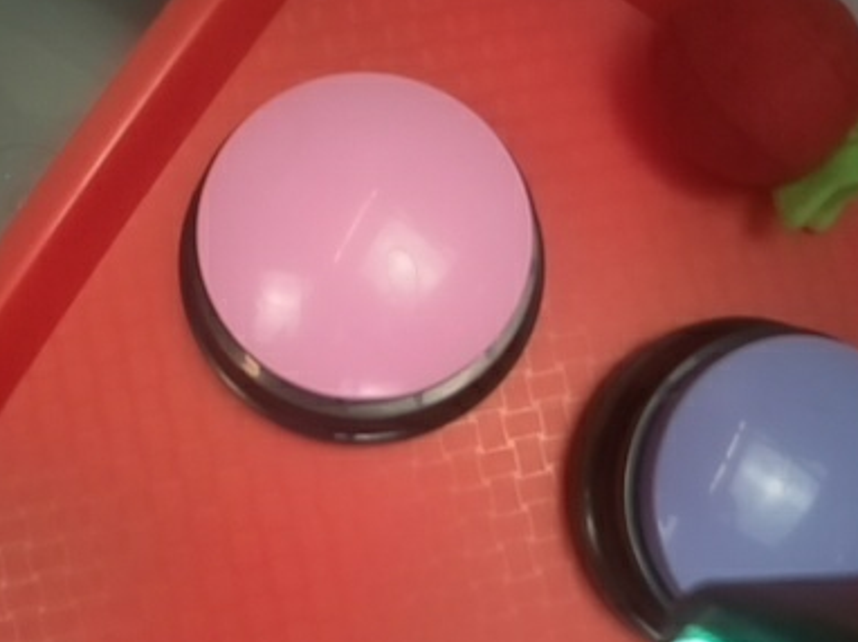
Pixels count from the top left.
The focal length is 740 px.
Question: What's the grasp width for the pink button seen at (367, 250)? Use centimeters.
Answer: around 7.1 cm

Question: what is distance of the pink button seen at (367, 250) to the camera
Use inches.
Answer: around 6.0 in

